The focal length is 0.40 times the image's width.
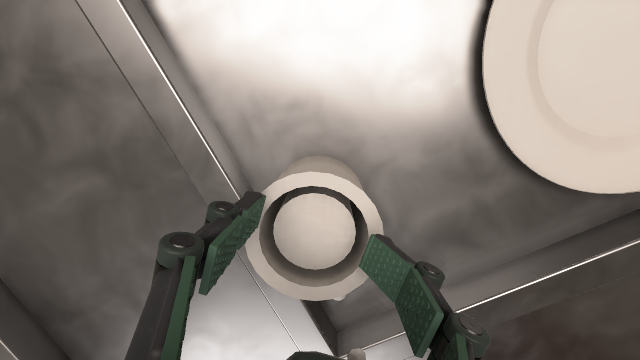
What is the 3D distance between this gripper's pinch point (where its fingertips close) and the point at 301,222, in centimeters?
3.2

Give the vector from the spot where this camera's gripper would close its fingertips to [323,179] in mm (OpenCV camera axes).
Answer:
(2, -38, 8)

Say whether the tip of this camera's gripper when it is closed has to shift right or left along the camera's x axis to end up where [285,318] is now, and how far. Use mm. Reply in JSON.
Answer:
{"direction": "left", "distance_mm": 34}

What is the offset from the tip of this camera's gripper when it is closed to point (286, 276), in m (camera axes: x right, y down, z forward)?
(-0.025, 0.033, 0.031)

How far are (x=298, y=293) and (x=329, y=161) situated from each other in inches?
4.26

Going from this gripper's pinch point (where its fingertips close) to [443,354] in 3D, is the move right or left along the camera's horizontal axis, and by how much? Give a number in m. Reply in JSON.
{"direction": "right", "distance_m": 0.047}

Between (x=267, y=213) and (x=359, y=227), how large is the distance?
7.8 centimetres

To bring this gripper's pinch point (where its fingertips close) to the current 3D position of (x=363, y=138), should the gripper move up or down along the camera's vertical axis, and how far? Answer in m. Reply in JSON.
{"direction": "up", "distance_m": 0.077}

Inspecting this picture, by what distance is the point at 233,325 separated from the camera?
315 millimetres

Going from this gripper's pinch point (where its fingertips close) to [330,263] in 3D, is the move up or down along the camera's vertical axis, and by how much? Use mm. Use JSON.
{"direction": "down", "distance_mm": 25}

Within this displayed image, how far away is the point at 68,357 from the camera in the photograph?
33.4cm

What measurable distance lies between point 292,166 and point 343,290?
108 mm

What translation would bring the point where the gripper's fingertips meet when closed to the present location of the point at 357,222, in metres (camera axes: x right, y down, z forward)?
(0.034, 0.001, 0.076)

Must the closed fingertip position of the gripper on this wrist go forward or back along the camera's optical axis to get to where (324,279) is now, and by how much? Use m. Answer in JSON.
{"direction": "forward", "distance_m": 0.036}

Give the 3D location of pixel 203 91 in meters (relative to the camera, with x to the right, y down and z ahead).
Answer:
(-0.109, -0.083, 0.254)

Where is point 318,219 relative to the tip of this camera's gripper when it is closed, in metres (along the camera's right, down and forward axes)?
(-0.001, -0.009, 0.027)

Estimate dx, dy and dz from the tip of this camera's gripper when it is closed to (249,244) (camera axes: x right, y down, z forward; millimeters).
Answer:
(-49, 7, 21)

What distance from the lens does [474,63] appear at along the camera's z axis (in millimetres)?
241

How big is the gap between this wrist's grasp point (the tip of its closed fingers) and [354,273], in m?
0.045

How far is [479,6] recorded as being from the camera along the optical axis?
230 millimetres
